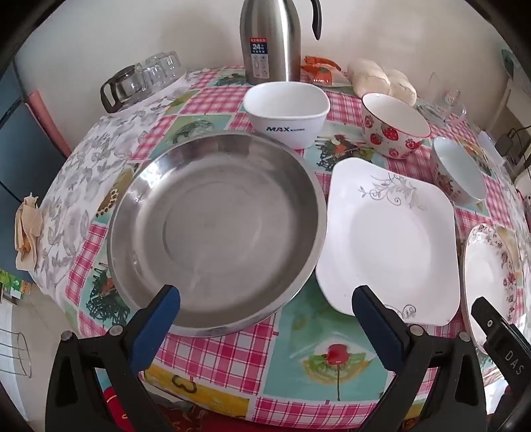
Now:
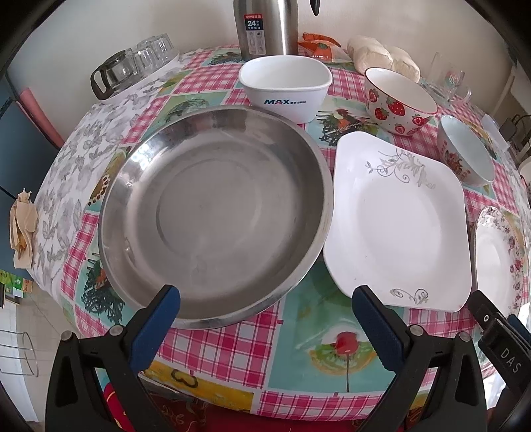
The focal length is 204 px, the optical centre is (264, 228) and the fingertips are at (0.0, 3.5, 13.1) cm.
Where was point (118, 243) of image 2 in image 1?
[125, 254]
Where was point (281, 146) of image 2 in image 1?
[281, 172]
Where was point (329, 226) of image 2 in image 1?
[322, 246]
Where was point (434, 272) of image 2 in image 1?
[423, 288]
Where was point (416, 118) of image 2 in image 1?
[409, 142]
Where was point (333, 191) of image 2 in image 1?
[327, 215]
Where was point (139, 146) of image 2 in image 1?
[148, 164]
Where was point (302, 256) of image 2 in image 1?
[297, 272]
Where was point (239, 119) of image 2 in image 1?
[243, 144]
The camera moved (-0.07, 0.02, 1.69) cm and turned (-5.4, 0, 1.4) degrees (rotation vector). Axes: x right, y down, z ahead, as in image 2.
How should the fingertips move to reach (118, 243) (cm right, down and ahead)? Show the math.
Match in image 1: (125, 254)
Lens distortion: too large to triangulate
Estimated depth ≈ 17.2 cm
Right of the camera ≈ -15.2 cm
Down from the camera ≈ 1.5 cm
Offset = (right, down, depth) − fingertips = (-15.2, 1.5, 17.2) − (0.0, 3.5, 13.1) = (-15.2, -2.0, 4.1) cm
Between the fingers? no
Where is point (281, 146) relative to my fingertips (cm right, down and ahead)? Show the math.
Match in image 1: (281, 172)
Lens distortion: small
Without the rotation = (281, 172) rotated by (5.4, 0, -1.4) degrees = (280, 150)
Disparity in y = 150 − 146 = 4 px, too small to triangulate
Estimated depth ≈ 20.3 cm
Right of the camera ≈ 1.8 cm
Down from the camera ≈ -8.7 cm
Offset = (right, down, depth) − fingertips = (1.8, -8.7, 20.3) − (0.0, 3.5, 13.1) = (1.8, -12.2, 7.2) cm
Between the fingers? no
